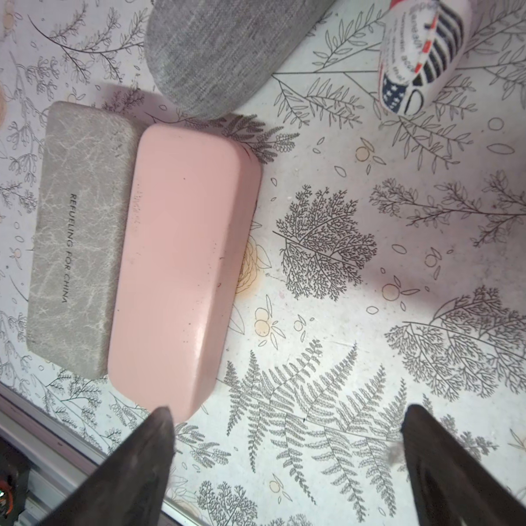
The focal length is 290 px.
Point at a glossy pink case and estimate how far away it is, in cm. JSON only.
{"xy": [179, 273], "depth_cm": 17.1}
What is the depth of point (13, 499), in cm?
25.0
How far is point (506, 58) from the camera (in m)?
0.144
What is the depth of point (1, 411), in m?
0.247
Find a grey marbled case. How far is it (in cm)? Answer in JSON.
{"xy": [76, 236], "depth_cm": 19.7}
